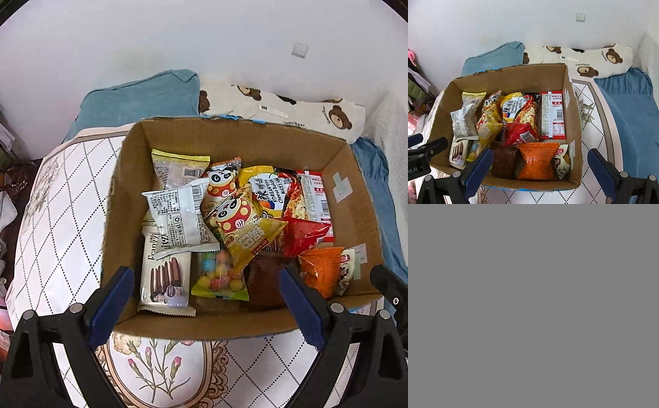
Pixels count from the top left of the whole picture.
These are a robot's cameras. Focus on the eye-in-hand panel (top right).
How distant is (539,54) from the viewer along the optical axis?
3.274 feet

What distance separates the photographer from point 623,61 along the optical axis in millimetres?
766

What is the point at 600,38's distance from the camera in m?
0.870

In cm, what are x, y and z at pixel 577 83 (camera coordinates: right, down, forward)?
(16.0, -6.8, 40.4)

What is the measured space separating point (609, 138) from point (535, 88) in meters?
0.244

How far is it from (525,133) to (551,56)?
2.965ft

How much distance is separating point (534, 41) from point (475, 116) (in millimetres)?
960

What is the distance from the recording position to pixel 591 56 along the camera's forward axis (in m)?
0.891

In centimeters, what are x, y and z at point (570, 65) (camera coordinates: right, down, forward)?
(30.5, -31.7, 92.7)

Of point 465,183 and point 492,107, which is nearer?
point 465,183

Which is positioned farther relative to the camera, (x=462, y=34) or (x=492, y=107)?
(x=462, y=34)

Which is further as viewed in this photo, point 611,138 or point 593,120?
point 593,120

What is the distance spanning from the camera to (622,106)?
684mm

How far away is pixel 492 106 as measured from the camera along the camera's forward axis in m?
0.282

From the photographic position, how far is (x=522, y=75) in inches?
11.72

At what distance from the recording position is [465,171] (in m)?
0.068

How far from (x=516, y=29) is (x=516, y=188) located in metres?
1.135
